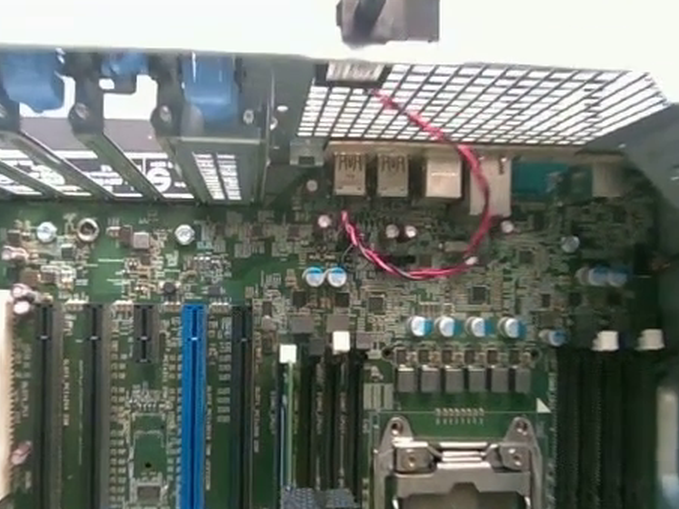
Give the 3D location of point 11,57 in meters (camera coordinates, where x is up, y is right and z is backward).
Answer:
(0.044, -0.073, -0.127)

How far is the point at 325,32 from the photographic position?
11.2 cm

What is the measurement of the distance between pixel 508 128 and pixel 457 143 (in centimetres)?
2.3

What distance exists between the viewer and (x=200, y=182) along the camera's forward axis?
0.673ft

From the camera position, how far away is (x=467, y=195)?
243 mm

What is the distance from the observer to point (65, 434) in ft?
0.789

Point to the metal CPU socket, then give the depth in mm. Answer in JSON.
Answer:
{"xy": [454, 497], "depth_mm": 260}

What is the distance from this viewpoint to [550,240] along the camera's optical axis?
27.8 centimetres

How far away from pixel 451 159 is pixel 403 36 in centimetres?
13.3

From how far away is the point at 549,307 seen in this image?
0.275m

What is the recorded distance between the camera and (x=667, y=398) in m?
0.276

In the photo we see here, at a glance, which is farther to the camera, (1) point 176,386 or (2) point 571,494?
(2) point 571,494

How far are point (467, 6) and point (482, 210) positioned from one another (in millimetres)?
135

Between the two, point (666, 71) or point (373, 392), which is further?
point (373, 392)

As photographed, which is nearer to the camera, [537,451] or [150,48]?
[150,48]

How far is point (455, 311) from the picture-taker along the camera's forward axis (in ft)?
0.881

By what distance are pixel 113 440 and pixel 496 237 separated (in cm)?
19.1

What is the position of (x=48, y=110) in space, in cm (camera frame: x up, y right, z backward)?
(3.6, -7.1, -14.1)
